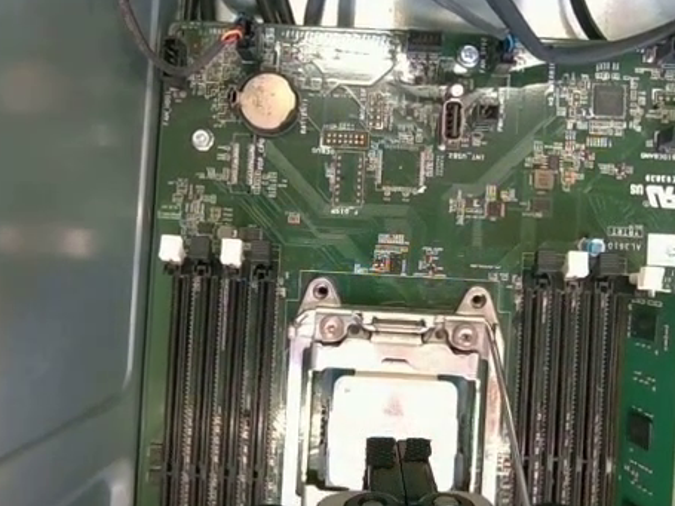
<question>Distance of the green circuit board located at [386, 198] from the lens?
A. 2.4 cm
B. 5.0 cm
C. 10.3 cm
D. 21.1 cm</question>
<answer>D</answer>
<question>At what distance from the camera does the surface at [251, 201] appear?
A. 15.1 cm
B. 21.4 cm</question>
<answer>B</answer>
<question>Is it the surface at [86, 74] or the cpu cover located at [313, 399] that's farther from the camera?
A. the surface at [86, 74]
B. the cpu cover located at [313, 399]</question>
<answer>B</answer>
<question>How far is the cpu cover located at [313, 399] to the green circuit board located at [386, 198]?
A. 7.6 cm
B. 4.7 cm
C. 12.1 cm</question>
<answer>A</answer>
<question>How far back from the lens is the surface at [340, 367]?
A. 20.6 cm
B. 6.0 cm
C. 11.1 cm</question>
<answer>A</answer>
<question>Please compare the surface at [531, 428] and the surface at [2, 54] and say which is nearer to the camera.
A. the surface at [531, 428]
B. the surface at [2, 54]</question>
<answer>B</answer>
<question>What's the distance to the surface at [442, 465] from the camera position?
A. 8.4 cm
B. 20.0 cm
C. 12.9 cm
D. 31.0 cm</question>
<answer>B</answer>
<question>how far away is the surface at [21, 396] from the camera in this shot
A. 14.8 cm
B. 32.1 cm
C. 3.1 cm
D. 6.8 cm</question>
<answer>A</answer>
